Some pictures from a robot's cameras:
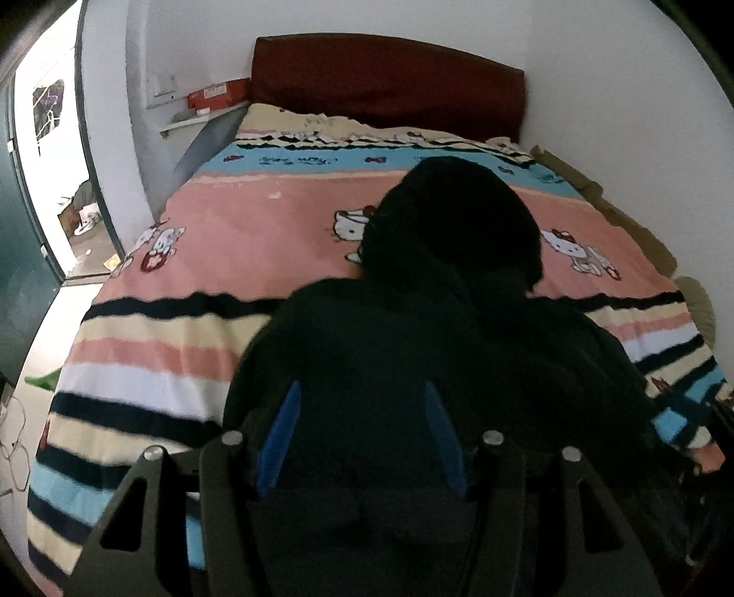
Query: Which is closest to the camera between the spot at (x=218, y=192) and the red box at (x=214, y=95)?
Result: Pretty sure it's the spot at (x=218, y=192).
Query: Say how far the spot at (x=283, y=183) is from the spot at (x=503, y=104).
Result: Just about 135.2 centimeters.
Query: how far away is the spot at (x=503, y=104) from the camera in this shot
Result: It's about 111.0 centimeters away.
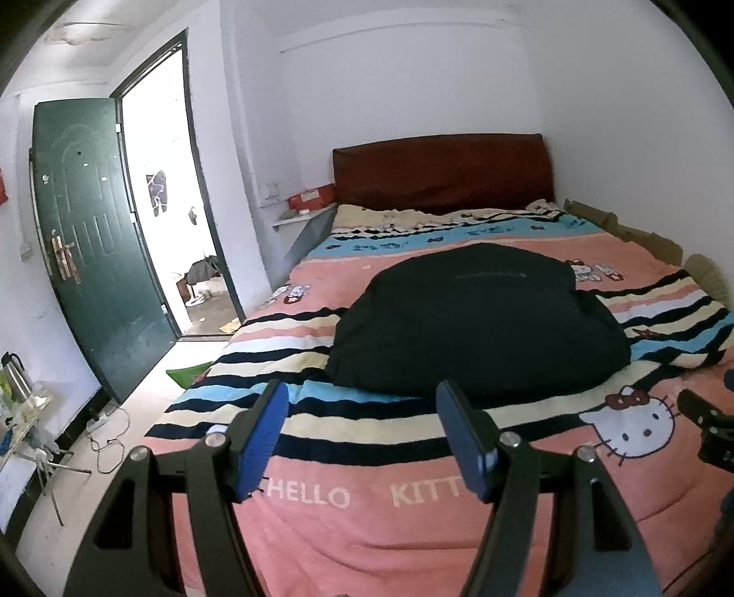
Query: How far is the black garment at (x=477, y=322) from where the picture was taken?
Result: The camera is 37.1 centimeters from the black garment at (x=477, y=322).
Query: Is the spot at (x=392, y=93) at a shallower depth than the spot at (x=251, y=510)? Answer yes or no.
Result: No
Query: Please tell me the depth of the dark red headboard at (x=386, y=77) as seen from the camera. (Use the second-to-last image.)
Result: The camera is 102.1 centimeters from the dark red headboard at (x=386, y=77).
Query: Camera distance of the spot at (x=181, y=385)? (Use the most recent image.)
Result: 84.6 centimeters, roughly.
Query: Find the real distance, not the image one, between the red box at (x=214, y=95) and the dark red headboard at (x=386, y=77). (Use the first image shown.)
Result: They're about 81.4 centimeters apart.
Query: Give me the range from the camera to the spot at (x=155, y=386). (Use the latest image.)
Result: It's roughly 138.2 centimeters from the lens.
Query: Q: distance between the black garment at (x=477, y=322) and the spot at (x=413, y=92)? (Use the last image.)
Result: The distance is about 183.9 centimeters.
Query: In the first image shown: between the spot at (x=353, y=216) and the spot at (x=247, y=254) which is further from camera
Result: The spot at (x=353, y=216), I'd say.
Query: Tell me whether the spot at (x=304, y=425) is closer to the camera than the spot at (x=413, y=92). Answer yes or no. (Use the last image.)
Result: Yes
